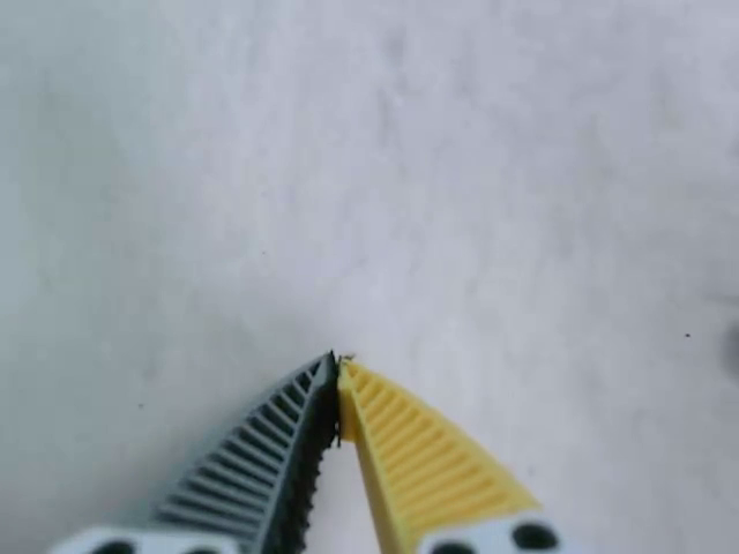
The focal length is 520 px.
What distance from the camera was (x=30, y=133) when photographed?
0.509 feet

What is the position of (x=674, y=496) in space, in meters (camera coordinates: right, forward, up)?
(0.078, 0.135, -0.057)

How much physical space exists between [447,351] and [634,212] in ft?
0.22

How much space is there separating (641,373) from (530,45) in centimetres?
10.1

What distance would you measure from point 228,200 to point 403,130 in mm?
55

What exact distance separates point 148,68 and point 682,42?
163 mm

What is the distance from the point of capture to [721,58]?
0.16 m

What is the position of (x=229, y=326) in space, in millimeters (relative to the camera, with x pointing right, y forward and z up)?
(-39, 144, -13)

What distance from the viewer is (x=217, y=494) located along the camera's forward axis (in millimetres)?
85

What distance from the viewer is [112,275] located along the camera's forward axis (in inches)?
5.78

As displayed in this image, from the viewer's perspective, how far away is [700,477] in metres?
0.14

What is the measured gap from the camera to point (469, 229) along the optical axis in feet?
0.49

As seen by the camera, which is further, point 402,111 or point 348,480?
point 402,111

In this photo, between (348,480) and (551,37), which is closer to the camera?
(348,480)

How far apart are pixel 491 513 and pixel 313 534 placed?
0.07 m

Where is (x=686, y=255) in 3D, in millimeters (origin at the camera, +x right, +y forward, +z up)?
(88, 147, 6)

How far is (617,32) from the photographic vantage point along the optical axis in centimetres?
16.0

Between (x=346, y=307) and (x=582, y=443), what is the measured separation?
7.2 centimetres

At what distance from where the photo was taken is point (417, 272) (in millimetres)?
147

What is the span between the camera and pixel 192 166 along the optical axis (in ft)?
0.50
